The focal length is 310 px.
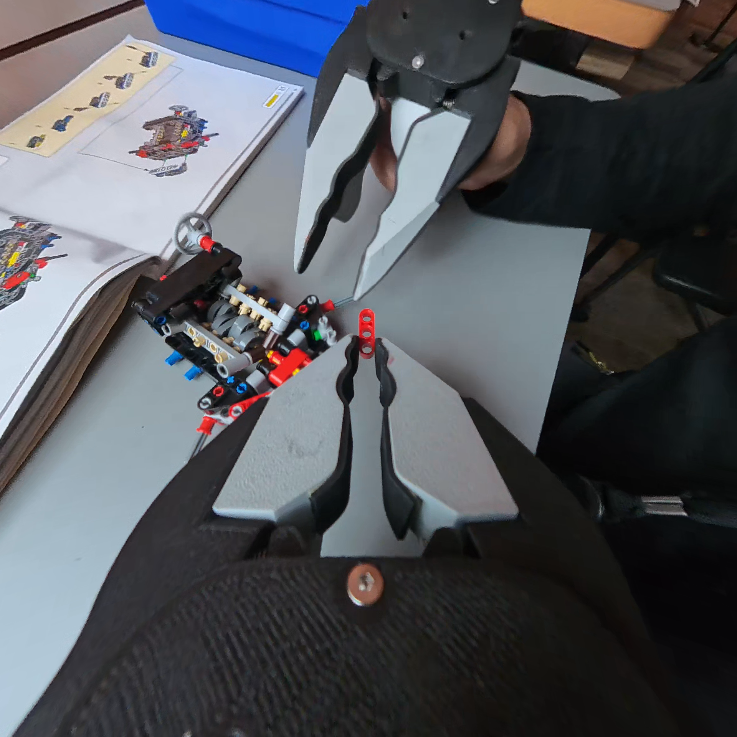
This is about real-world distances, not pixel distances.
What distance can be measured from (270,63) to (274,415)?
44.1 centimetres

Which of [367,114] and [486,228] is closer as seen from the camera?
[367,114]

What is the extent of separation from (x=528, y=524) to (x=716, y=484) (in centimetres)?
15.9

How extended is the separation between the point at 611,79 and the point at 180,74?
556mm

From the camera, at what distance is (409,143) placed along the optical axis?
0.15m

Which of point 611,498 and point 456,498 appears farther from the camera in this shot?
point 611,498

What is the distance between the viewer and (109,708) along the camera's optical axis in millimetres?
38

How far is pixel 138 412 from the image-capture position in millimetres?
171

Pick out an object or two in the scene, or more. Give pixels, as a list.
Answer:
- short red holed beam (366,331)

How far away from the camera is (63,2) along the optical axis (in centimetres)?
36.6

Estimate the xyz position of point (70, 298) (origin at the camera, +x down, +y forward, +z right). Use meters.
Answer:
(-0.038, 0.168, -0.162)

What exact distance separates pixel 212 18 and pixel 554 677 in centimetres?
53.0

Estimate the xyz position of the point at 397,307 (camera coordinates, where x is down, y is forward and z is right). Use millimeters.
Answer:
(-43, 217, 20)

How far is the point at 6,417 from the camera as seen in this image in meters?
0.14

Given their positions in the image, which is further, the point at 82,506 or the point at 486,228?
the point at 486,228

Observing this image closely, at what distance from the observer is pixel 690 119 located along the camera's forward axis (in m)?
0.22

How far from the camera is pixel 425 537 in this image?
7.3 cm

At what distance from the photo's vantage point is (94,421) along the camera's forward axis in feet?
0.55
